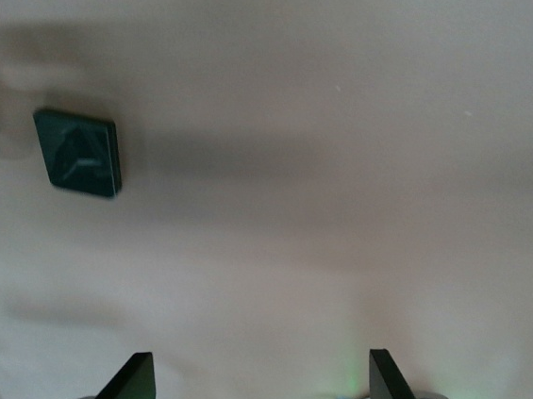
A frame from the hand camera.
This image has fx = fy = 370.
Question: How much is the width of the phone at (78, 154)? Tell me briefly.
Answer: The phone at (78, 154) has a width of 3.0 in.

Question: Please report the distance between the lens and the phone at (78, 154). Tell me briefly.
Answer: The phone at (78, 154) has a depth from the camera of 13.9 in.

